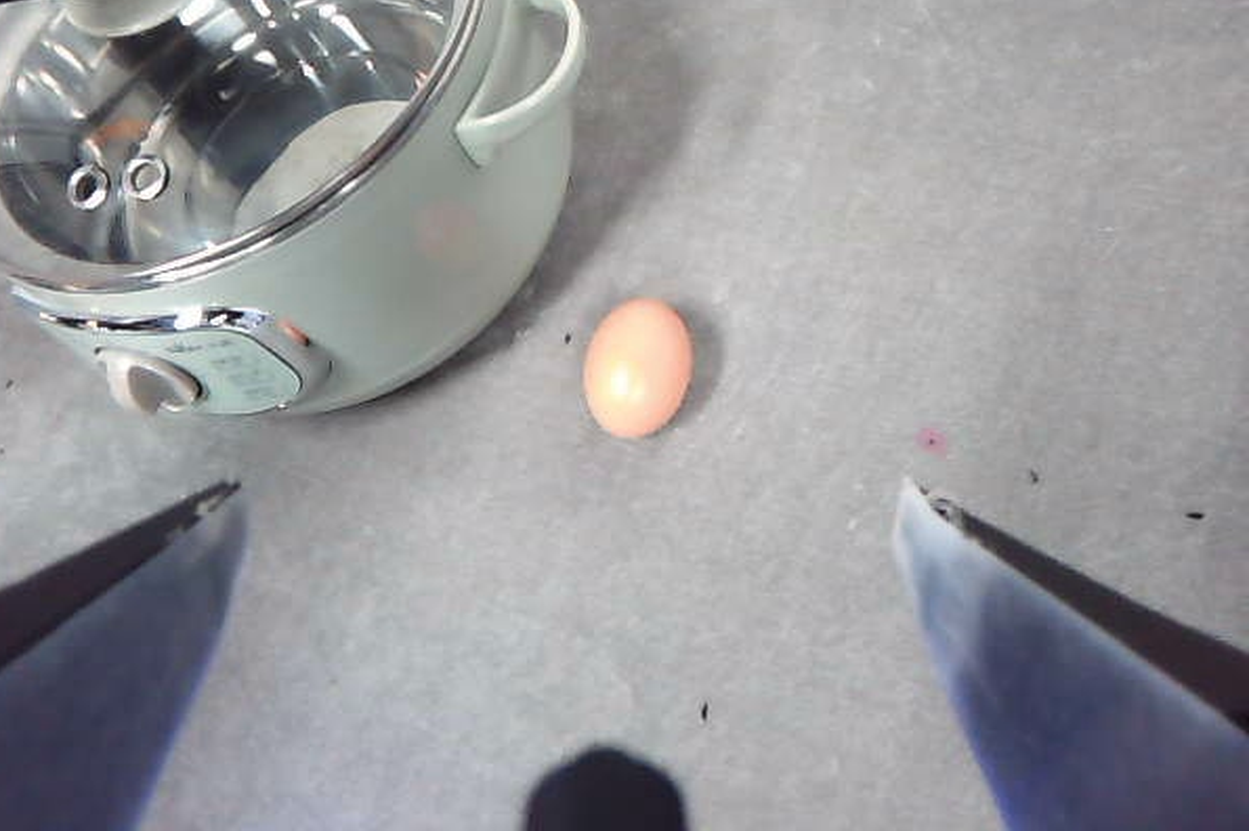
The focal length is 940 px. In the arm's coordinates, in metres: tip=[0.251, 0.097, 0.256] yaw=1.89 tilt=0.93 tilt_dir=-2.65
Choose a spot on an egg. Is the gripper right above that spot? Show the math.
Egg: at (639, 366)
Spot straight below the gripper: (738, 736)
Error right in the picture: about -0.026 m
Error up in the picture: about 0.128 m
Picture right, in the arm's axes = (cos(yaw), sin(yaw)) = (cos(1.89), sin(1.89)) = (-0.314, 0.949)
Picture up, in the arm's axes = (-sin(yaw), cos(yaw)) = (-0.949, -0.314)
Move = error right * picture right + error up * picture up = -0.026 * (-0.314, 0.949) + 0.128 * (-0.949, -0.314) = (-0.113, -0.065) m
Goal = tip + move = (0.251, 0.097) + (-0.113, -0.065) = (0.138, 0.032) m
Distance to move = sqrt((-0.113)^2 + (-0.065)^2) = 0.130 m
Lined up (within 0.02 m)? 0.130 >= 0.02, so no
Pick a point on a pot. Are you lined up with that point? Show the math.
Pot: at (433, 244)
Spot straight below the gripper: (738, 736)
Error right in the picture: about -0.095 m
Error up in the picture: about 0.160 m
Picture right, in the arm's axes = (cos(yaw), sin(yaw)) = (cos(1.89), sin(1.89)) = (-0.314, 0.949)
Picture up, in the arm's axes = (-sin(yaw), cos(yaw)) = (-0.949, -0.314)
Move = error right * picture right + error up * picture up = -0.095 * (-0.314, 0.949) + 0.160 * (-0.949, -0.314) = (-0.122, -0.140) m
Goal = tip + move = (0.251, 0.097) + (-0.122, -0.140) = (0.129, -0.043) m
Distance to move = sqrt((-0.122)^2 + (-0.140)^2) = 0.186 m
Lined up (within 0.02 m)? 0.186 >= 0.02, so no
